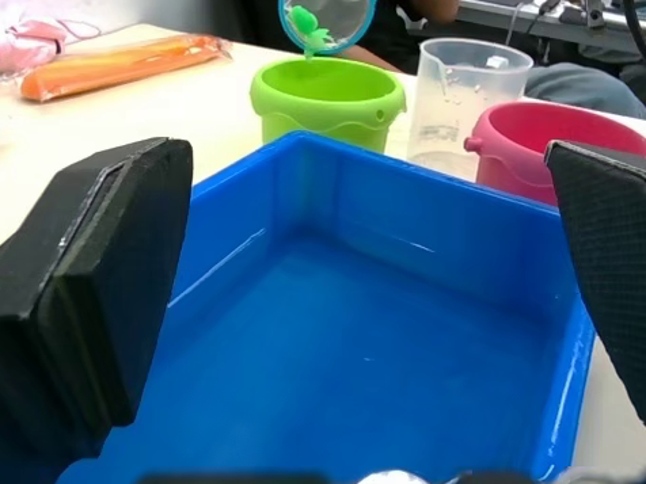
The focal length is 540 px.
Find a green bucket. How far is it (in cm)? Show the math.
Location: (319, 109)
Opposite edges: (249, 97), (404, 108)
Span in pixels = √((404 − 249)² + (108 − 97)²) = 155 px
True span ≈ 11.9 cm
Depth = focal length × true span / span in pixels = 540 × 11.9 / 155 = 41.5 cm
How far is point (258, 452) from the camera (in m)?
0.225
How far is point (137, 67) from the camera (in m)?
0.647
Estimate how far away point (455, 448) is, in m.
0.234
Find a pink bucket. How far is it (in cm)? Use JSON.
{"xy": [539, 124], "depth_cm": 41.3}
